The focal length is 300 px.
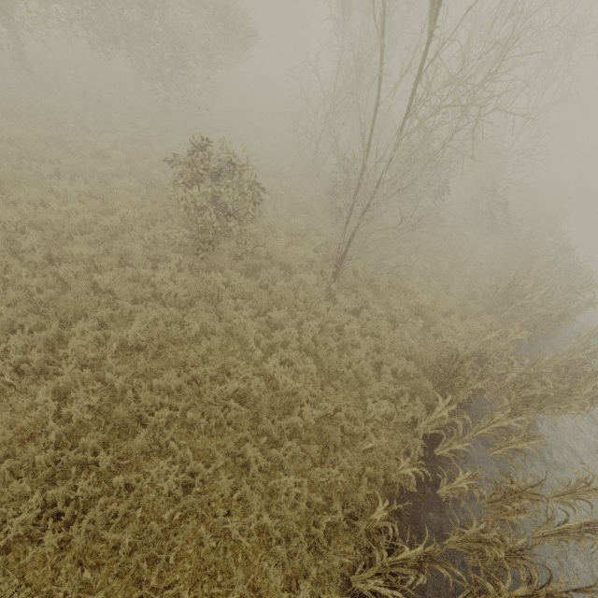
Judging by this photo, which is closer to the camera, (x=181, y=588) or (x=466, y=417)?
(x=181, y=588)

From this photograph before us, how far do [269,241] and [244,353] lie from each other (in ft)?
14.4

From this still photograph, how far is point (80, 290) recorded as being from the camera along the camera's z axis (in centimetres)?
688

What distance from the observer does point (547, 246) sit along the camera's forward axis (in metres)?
16.1

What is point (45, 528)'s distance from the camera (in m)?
4.31

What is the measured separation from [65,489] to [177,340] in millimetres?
3287

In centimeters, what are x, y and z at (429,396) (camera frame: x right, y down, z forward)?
(330, 247, 757)

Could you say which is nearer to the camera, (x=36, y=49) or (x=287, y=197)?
(x=287, y=197)

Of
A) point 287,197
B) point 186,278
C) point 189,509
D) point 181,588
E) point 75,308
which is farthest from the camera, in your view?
point 287,197

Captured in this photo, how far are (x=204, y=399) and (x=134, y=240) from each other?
5.08 m

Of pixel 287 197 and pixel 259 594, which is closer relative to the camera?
pixel 259 594

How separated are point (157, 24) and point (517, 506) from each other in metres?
19.7

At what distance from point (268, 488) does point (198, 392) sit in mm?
2296

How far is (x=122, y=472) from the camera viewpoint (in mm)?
5031

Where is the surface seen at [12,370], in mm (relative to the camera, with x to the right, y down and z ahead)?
(-5373, 1341, 5609)

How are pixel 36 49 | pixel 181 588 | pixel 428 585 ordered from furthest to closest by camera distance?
pixel 36 49 → pixel 428 585 → pixel 181 588

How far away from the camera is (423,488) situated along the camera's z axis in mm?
6371

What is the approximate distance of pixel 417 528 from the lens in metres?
5.79

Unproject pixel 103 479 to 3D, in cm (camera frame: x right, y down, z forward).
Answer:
(-302, 279, 461)

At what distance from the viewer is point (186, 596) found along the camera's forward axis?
408 cm

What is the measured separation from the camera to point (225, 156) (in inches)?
303
